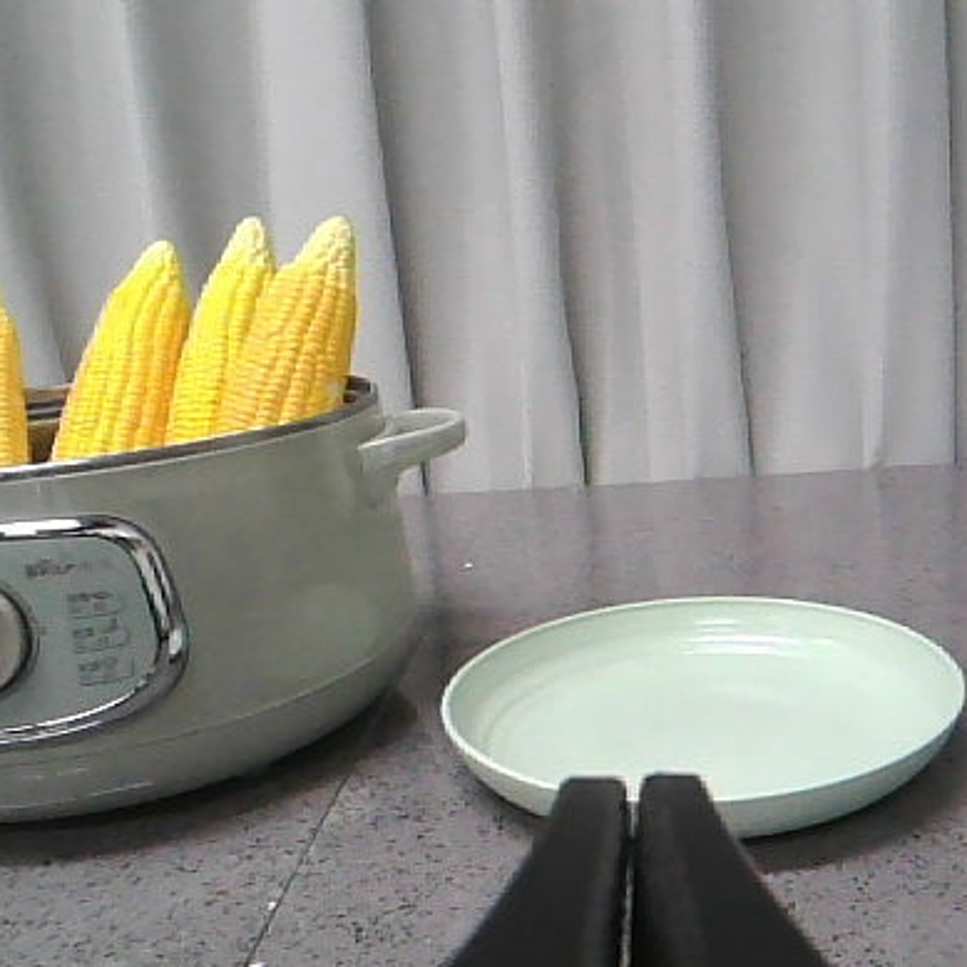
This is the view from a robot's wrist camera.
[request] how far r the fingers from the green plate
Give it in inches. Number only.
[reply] 14.7
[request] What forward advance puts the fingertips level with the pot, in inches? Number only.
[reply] 10.6
